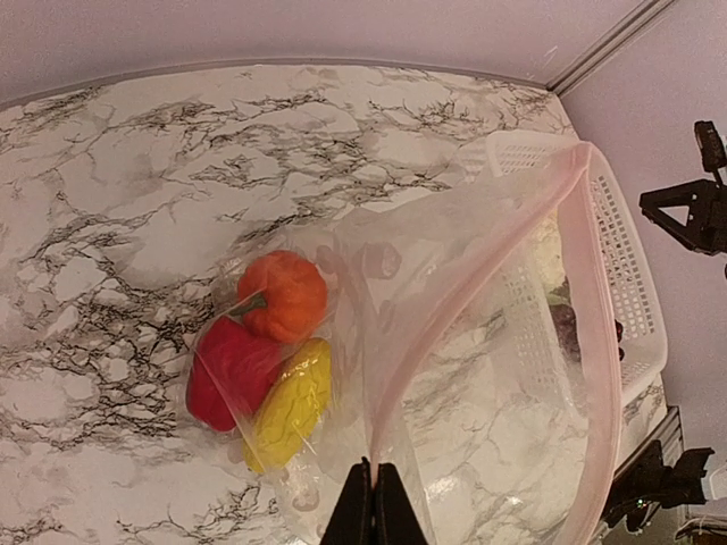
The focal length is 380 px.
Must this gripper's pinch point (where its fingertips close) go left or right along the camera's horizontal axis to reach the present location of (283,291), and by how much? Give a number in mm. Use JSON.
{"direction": "left", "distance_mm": 70}

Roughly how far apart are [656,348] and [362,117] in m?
0.524

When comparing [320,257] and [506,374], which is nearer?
[320,257]

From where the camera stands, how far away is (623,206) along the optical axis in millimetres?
482

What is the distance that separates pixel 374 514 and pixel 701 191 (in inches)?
15.89

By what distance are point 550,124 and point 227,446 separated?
2.381ft

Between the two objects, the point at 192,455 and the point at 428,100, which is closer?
the point at 192,455

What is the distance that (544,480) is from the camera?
0.425 metres

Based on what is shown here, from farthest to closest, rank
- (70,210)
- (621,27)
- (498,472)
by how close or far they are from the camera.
(621,27) → (498,472) → (70,210)

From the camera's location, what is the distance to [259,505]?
0.305m

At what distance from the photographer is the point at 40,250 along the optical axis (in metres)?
0.285

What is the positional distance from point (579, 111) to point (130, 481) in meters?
0.947

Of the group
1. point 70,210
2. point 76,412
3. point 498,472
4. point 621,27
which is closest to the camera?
point 76,412

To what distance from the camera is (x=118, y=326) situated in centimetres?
30.2

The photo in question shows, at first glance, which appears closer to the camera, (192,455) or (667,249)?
(192,455)

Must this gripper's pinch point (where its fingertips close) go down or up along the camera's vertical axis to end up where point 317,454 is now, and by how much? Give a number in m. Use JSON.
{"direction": "down", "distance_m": 0.114}

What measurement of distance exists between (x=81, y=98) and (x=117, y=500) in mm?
441

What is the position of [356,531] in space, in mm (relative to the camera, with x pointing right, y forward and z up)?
(-3, 63, -48)

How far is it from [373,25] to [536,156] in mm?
287

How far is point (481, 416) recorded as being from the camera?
0.414 metres

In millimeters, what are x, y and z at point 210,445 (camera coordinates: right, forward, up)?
(-145, 306, -150)

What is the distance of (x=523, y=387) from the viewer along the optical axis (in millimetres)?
442

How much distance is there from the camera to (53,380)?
263 mm

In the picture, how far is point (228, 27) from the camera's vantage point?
38.2 centimetres

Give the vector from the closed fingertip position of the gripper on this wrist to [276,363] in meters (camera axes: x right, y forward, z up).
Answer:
(-0.074, 0.193, -0.012)

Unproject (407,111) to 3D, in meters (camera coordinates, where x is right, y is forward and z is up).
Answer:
(0.051, 0.498, 0.234)

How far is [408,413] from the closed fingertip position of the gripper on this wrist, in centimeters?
30.5
